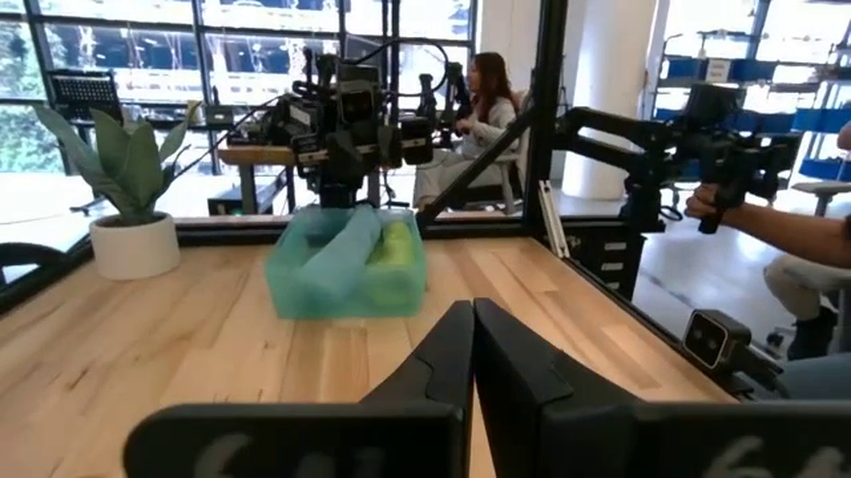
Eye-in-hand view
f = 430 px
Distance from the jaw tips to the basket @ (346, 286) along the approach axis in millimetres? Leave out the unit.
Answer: 342
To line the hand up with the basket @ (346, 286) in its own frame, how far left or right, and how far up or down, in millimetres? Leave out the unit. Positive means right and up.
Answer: [-105, -155]
